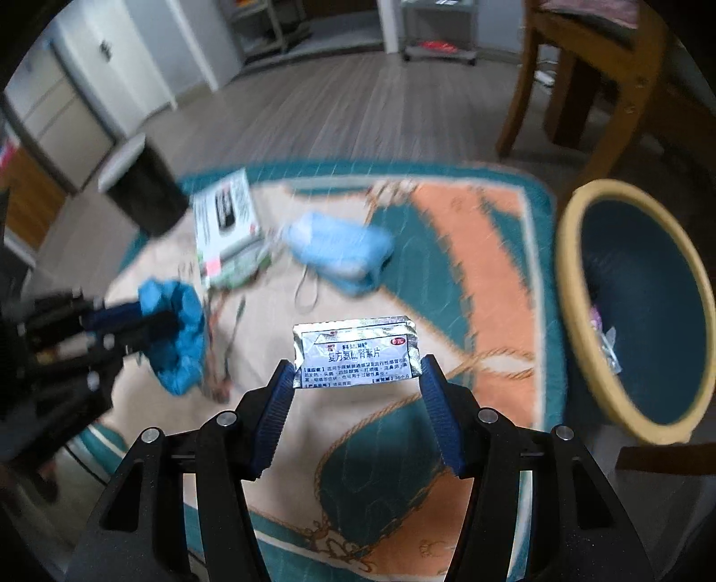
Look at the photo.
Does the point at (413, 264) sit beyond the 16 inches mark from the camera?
No

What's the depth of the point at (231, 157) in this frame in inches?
~29.1 inches

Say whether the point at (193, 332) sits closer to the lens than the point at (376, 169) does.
Yes

